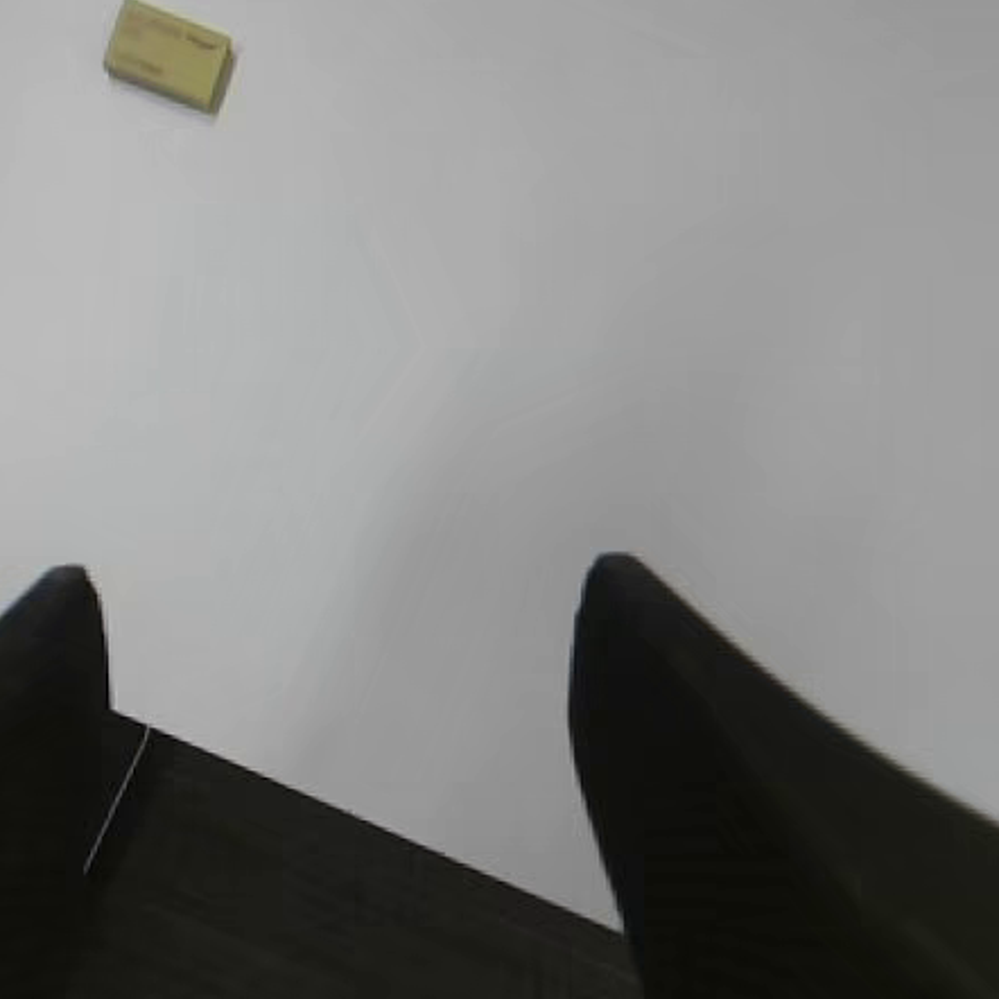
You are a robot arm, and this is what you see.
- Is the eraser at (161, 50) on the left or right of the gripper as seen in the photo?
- left
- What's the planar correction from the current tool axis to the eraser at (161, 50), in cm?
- 4.8 centimeters to the left, then 3.7 centimeters up
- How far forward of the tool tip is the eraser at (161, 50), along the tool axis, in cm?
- 23.0 centimeters
